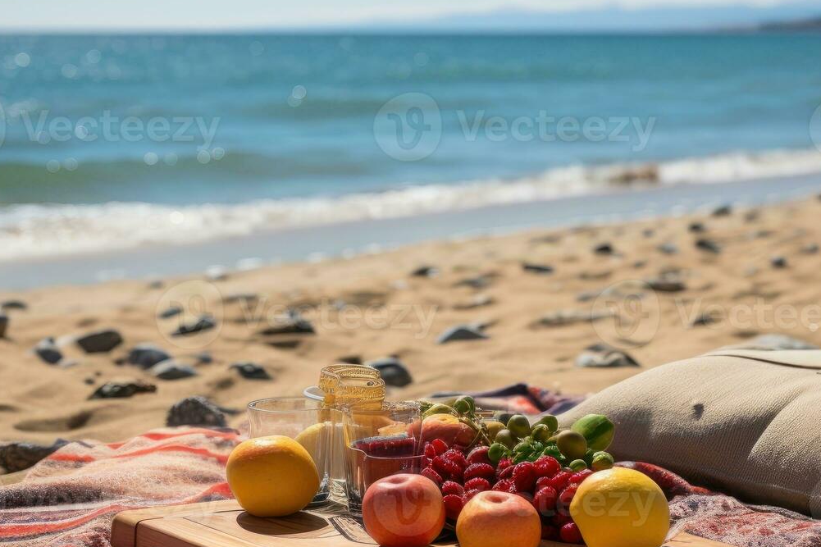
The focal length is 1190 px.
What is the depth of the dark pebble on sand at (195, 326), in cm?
738.3
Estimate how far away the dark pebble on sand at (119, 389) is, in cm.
577.7
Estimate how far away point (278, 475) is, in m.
2.99
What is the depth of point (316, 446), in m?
3.17
